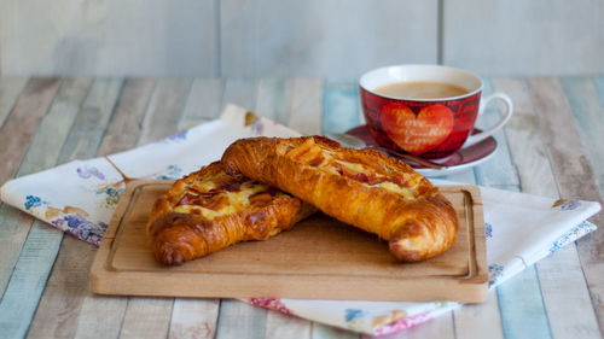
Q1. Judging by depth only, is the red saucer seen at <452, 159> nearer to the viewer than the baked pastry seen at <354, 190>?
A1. Nope

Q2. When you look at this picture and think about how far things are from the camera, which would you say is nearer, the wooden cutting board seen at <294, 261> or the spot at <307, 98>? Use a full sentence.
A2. Out of the wooden cutting board seen at <294, 261> and the spot at <307, 98>, closest to the camera is the wooden cutting board seen at <294, 261>.

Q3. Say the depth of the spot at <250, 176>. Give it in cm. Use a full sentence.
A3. The distance between the lens and the spot at <250, 176> is 89.0 cm.

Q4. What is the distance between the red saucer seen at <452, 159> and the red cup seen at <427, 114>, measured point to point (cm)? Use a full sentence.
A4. distance from the red saucer seen at <452, 159> to the red cup seen at <427, 114> is roughly 4.9 cm

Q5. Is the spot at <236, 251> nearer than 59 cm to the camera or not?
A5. Nope

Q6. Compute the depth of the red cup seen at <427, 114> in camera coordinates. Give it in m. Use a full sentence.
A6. The red cup seen at <427, 114> has a depth from the camera of 0.991 m.

